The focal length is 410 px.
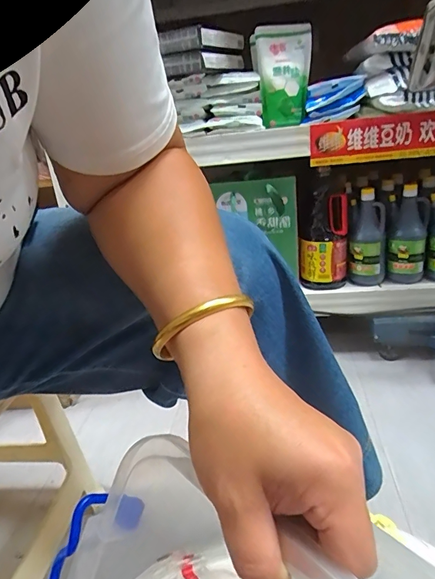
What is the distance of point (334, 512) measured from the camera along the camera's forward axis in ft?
0.550

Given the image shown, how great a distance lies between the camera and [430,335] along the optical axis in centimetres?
96.1

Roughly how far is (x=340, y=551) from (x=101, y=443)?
0.818m

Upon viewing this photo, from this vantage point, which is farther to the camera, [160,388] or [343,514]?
[160,388]

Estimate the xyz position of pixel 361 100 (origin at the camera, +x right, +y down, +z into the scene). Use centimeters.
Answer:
(30.9, -40.5, 86.9)

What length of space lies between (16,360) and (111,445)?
584 mm

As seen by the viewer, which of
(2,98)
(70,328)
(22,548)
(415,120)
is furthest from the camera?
(415,120)

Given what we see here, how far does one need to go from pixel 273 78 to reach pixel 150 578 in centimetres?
92.0

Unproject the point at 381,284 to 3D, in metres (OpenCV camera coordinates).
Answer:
(0.411, -0.013, 1.022)

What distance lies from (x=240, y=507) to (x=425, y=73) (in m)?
0.828

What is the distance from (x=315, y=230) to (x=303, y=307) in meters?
0.625

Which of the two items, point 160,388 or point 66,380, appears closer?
point 160,388

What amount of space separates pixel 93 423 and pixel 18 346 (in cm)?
60.0

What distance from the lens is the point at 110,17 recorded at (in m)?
0.214

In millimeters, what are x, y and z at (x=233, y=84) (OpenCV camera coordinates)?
(36, -454, 900)

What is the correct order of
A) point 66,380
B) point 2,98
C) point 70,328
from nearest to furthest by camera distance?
point 2,98, point 70,328, point 66,380

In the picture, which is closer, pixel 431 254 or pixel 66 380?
pixel 66 380

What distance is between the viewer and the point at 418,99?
2.806ft

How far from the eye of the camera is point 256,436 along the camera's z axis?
0.588 feet

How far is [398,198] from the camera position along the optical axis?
0.981 meters

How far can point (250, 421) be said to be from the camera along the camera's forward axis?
18.3 centimetres

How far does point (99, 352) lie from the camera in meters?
0.376

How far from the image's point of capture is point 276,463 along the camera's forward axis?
17.4cm
